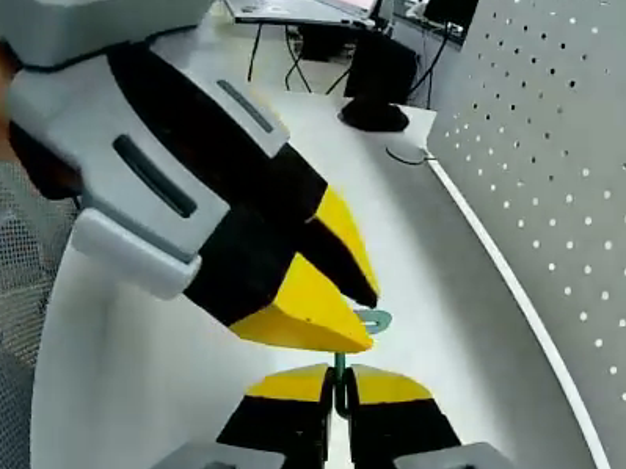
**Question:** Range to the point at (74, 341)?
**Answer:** ~16.1 centimetres

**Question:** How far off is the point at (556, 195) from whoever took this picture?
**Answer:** ~21.3 centimetres

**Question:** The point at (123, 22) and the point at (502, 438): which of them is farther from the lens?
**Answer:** the point at (502, 438)

